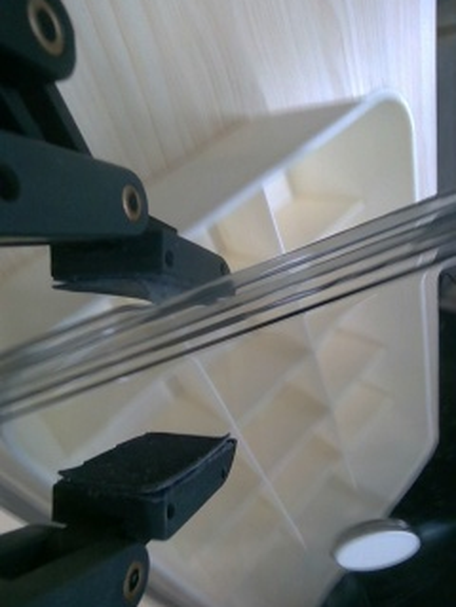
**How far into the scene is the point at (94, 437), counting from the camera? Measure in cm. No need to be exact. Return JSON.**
{"result_cm": 16}

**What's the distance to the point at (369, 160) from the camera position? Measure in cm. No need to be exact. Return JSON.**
{"result_cm": 20}

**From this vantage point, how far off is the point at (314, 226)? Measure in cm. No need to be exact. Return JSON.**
{"result_cm": 22}

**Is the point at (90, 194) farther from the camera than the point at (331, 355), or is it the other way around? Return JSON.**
{"result": "point at (331, 355)"}

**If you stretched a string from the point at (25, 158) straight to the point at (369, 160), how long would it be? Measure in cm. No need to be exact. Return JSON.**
{"result_cm": 19}

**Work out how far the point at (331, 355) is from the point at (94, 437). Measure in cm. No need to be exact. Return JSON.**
{"result_cm": 19}

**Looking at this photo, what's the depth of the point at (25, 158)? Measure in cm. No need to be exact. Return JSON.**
{"result_cm": 5}

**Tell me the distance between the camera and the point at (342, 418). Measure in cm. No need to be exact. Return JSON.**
{"result_cm": 32}

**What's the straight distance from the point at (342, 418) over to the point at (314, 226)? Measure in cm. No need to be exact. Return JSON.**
{"result_cm": 18}

